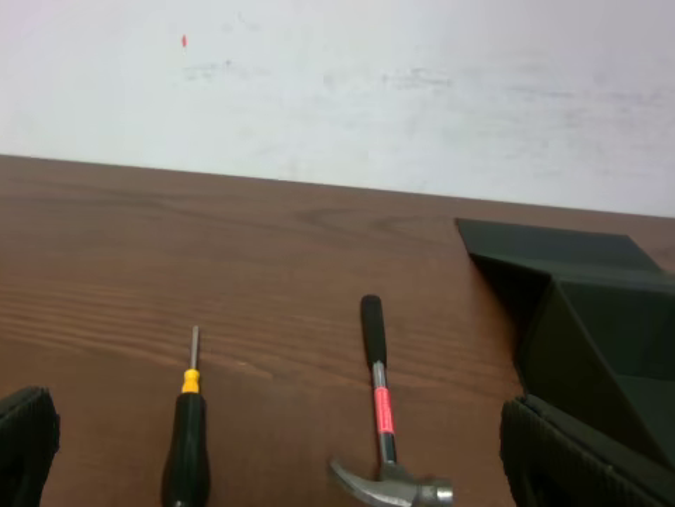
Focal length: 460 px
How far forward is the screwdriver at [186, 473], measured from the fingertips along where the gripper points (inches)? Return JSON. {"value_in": 3.7}
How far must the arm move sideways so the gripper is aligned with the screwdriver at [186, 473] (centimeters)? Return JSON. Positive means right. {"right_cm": -5.0}
